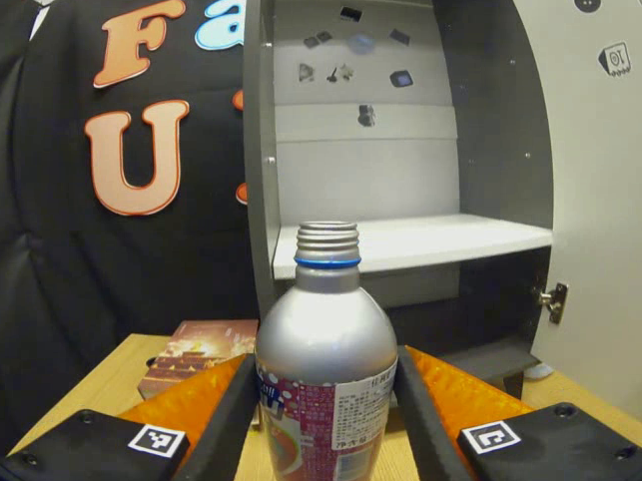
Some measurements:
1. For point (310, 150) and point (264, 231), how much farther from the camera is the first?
11 in
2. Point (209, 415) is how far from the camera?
4 in
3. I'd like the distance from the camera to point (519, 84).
14 in
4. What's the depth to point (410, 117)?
23 in
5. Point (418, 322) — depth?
21 in
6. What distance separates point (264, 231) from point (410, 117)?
18 in
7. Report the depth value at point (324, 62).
21 in
